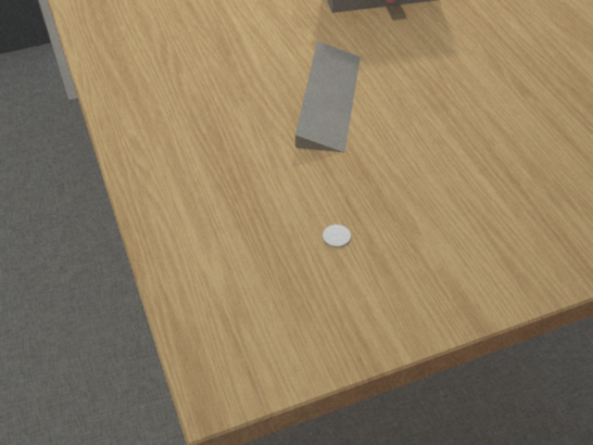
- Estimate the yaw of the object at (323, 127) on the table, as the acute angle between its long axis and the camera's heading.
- ~10°
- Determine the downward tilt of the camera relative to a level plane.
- ~48°
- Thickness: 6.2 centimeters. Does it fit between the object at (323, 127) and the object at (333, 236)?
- Yes
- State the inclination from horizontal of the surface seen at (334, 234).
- ~0°
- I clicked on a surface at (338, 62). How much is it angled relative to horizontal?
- ~19°
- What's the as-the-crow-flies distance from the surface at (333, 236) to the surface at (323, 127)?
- ~14.0 centimeters
